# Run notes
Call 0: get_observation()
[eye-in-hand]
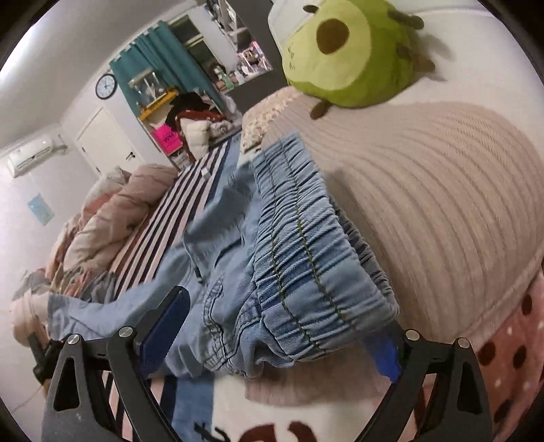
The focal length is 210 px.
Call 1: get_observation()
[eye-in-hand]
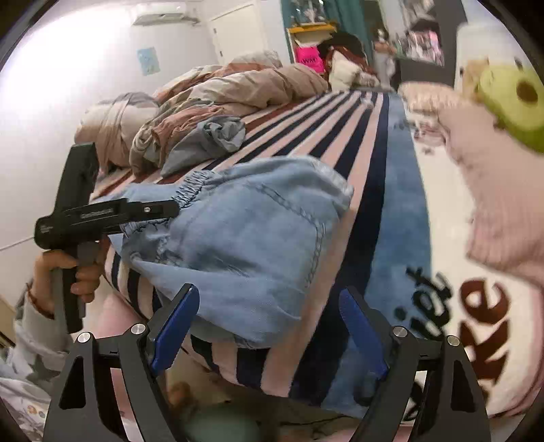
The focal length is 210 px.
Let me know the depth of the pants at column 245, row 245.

around 6.8 in

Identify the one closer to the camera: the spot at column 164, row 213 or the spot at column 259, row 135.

the spot at column 164, row 213

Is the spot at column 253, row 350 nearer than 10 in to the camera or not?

yes

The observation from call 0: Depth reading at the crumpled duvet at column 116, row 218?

around 29.8 in

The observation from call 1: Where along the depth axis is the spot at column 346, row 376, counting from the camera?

around 5.0 in

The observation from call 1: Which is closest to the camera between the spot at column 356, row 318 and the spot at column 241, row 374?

the spot at column 356, row 318

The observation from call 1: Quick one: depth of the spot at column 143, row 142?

around 17.1 in

